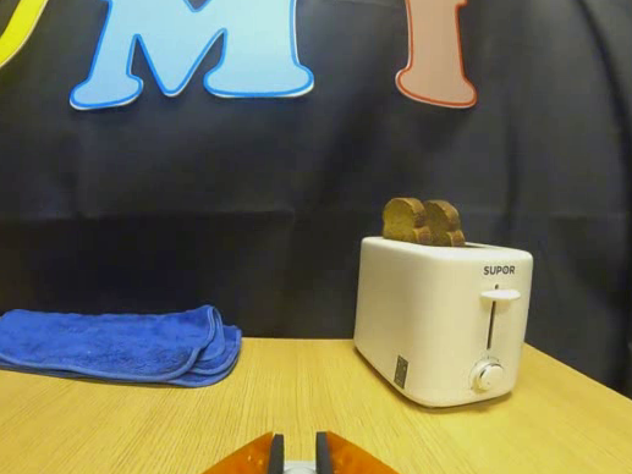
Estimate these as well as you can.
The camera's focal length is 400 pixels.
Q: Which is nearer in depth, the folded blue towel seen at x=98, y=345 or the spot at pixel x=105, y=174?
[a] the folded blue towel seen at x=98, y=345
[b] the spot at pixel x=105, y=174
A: a
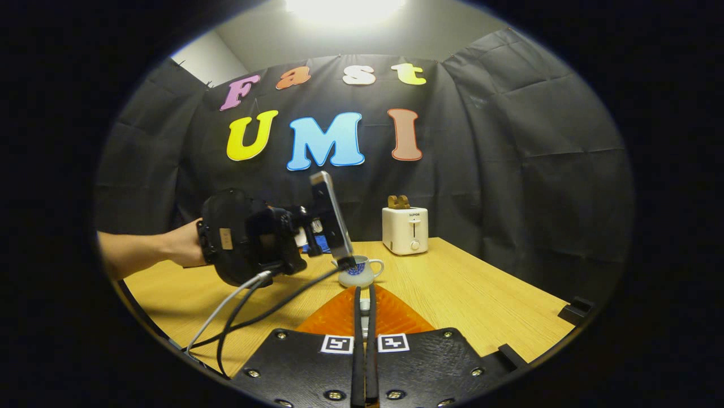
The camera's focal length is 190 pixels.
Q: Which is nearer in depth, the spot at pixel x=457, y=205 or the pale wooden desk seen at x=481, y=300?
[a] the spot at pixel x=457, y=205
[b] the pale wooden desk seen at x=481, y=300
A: b
